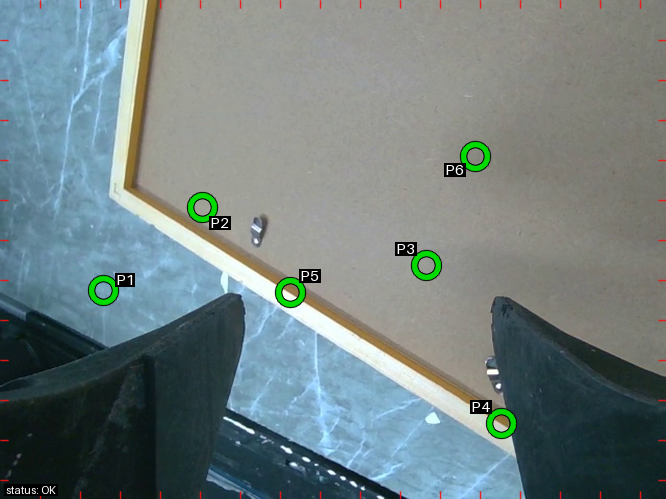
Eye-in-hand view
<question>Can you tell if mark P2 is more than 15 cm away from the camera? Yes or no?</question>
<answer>Yes.</answer>
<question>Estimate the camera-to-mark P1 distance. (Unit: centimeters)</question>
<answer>42.7</answer>
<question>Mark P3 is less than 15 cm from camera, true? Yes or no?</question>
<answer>No.</answer>
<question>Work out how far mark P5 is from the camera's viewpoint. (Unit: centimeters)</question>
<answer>30.0</answer>
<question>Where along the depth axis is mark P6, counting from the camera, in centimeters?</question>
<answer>22.7</answer>
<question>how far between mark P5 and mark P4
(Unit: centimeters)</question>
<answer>15.1</answer>
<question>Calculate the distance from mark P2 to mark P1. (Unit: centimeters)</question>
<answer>16.2</answer>
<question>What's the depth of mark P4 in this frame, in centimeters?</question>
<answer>24.6</answer>
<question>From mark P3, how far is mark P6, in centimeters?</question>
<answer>6.8</answer>
